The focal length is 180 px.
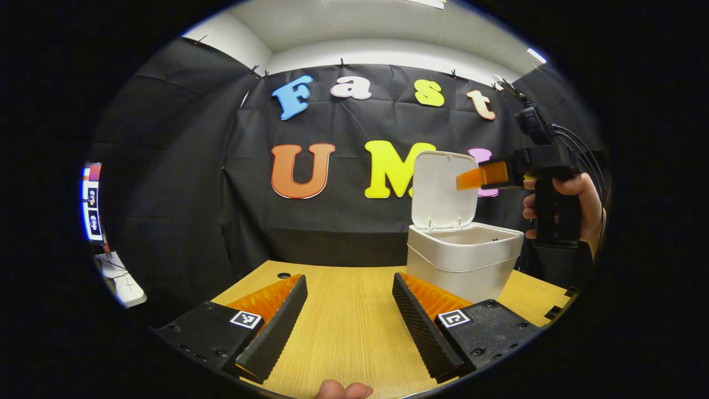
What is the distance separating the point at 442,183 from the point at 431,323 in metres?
0.365

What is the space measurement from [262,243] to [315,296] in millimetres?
430

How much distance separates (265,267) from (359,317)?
44.7 centimetres

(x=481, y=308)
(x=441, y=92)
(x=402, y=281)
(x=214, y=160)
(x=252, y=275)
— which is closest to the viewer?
(x=481, y=308)

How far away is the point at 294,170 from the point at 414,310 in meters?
0.778

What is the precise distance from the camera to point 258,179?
2.430ft

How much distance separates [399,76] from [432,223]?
98.0cm

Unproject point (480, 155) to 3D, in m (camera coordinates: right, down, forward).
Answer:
(0.684, -0.288, 0.732)

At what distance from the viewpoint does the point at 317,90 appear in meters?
0.787

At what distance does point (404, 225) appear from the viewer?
0.748m

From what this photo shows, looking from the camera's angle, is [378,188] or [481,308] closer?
[481,308]

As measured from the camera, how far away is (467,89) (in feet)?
2.484

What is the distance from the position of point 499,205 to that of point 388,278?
721 mm

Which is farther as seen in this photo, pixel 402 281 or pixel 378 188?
pixel 378 188

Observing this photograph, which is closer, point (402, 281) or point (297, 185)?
point (402, 281)

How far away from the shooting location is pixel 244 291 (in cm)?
40.6

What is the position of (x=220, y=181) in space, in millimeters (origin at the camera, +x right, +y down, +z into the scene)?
(-637, -118, 673)

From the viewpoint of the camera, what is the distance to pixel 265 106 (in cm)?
77.2

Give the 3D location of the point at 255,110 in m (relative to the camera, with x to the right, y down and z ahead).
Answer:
(-0.544, -0.586, 0.751)

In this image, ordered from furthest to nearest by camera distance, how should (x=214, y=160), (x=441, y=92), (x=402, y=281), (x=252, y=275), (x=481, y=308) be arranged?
(x=441, y=92)
(x=214, y=160)
(x=252, y=275)
(x=402, y=281)
(x=481, y=308)

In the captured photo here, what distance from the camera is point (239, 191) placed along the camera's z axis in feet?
2.303

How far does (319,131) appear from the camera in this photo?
787 mm

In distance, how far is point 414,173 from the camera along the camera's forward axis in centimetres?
36.4
